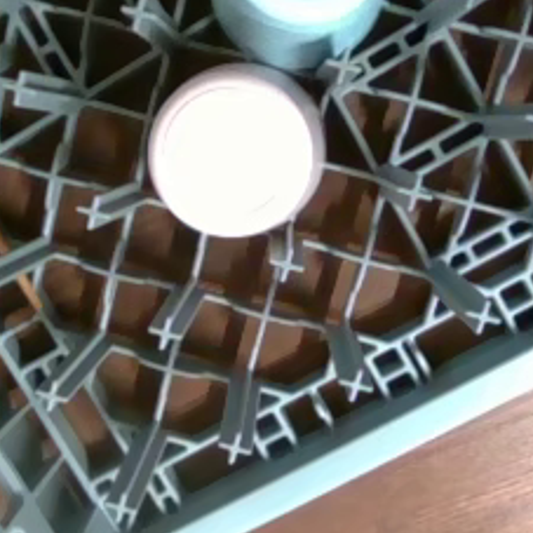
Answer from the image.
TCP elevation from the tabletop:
287 mm.
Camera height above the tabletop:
376 mm.
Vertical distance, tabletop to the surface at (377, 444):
23 mm.
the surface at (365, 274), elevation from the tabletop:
0 mm.
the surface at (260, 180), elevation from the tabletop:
108 mm.
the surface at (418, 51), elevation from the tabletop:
16 mm.
